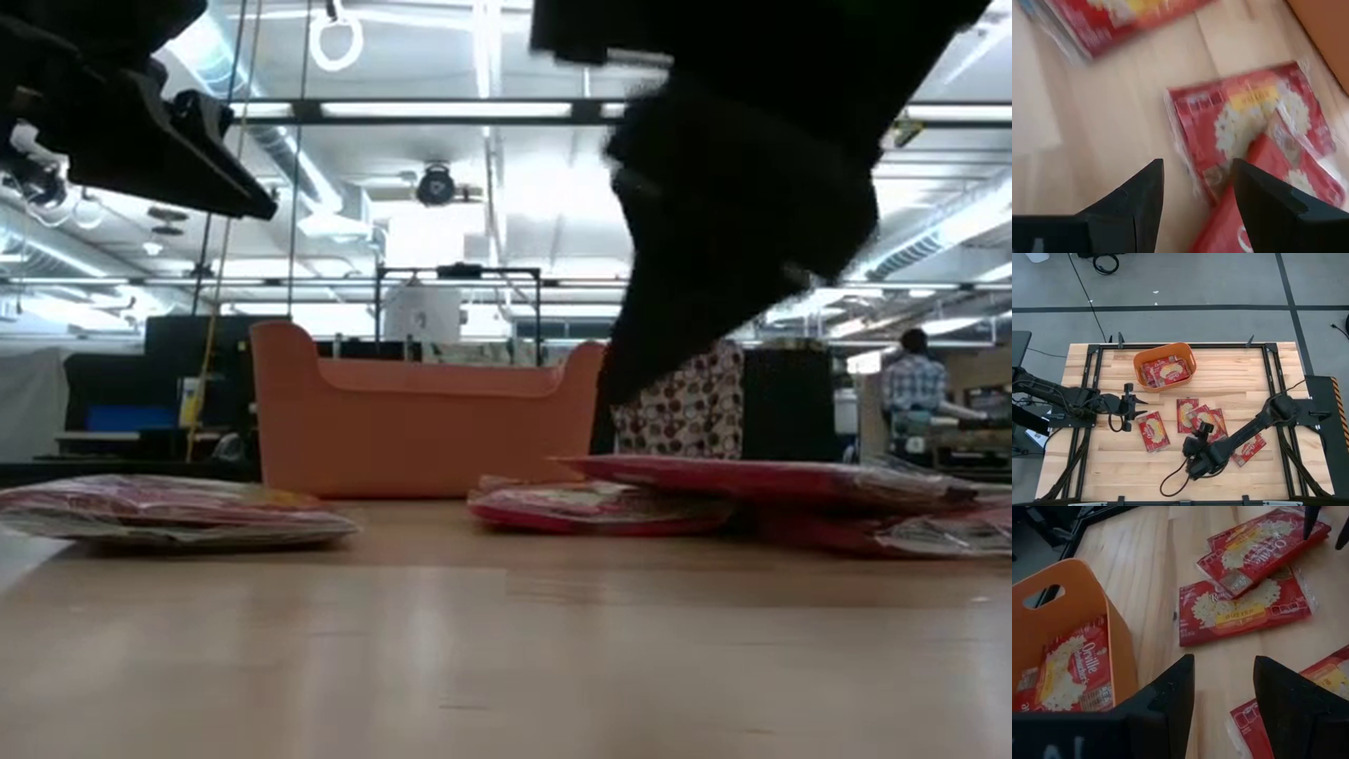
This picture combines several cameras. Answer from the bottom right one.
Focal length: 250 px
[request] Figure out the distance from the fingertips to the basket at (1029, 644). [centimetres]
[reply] 35.2 cm
